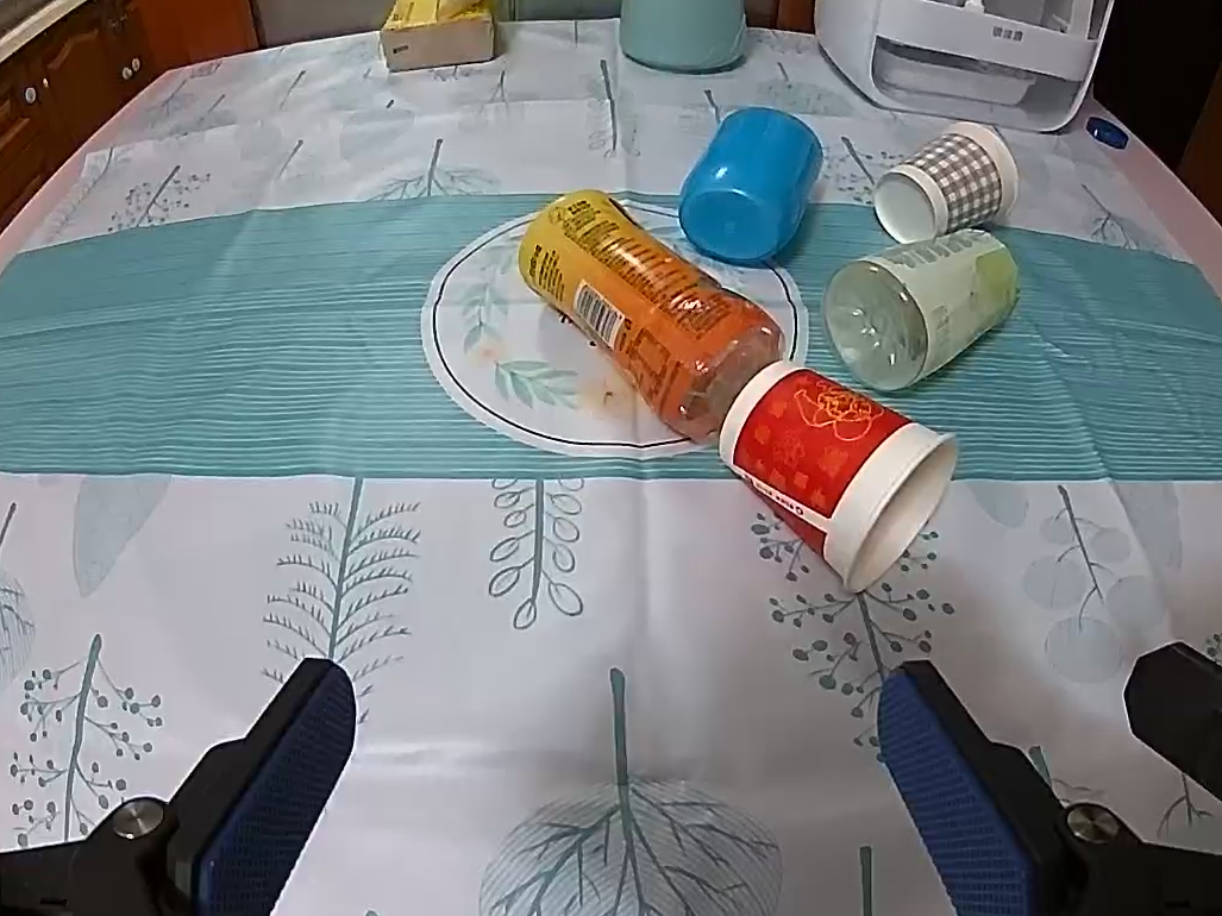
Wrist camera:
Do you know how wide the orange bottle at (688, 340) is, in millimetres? Approximately 53 mm.
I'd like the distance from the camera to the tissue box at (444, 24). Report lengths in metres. Approximately 0.558 m.
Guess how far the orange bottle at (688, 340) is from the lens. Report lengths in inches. Approximately 11.3 in.
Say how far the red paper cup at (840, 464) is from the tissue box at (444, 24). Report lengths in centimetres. Approximately 55.5 cm.
